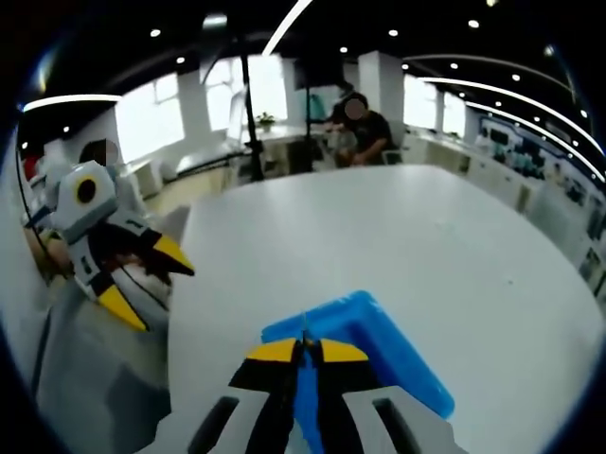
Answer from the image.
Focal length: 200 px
distance camera point (389,323)
Use centimetres. 17.6 cm
please estimate depth for point (229,209)
Use centimetres. 50.9 cm
Distance, point (401,208) to point (386,86), in centimetres? 343.3 cm
Which object lies further away from the lens, point (390,348) or point (170,143)? Point (170,143)
Check which of point (273,240) and point (386,86) is farther from the camera. Point (386,86)
From point (170,143), how far is point (273,240), in centimetres? 423.7 cm
